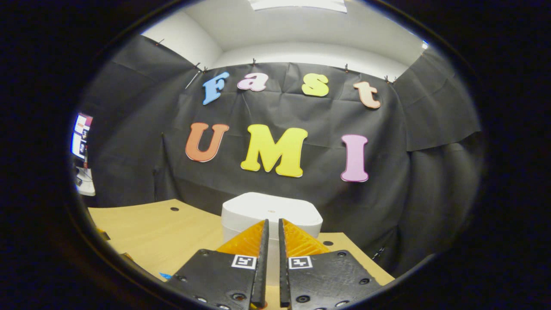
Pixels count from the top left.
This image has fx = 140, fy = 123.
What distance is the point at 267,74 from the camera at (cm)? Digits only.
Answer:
90.5
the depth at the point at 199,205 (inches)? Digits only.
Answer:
29.4
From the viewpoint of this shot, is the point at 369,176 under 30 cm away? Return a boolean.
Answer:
False
